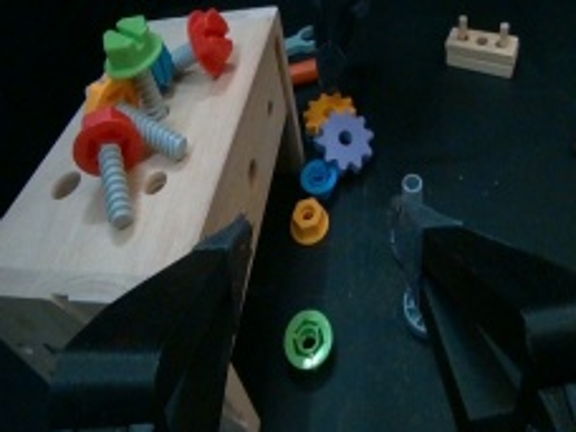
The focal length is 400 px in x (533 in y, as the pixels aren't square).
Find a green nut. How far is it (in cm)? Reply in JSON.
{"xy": [306, 344], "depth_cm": 27.9}
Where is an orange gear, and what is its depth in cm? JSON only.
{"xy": [319, 107], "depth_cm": 41.6}
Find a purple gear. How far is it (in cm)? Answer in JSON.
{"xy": [342, 142], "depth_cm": 39.7}
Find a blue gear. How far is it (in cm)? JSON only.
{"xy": [319, 173], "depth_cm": 37.4}
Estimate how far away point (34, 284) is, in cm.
18.6
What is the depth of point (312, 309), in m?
0.30
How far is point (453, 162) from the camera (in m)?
0.37
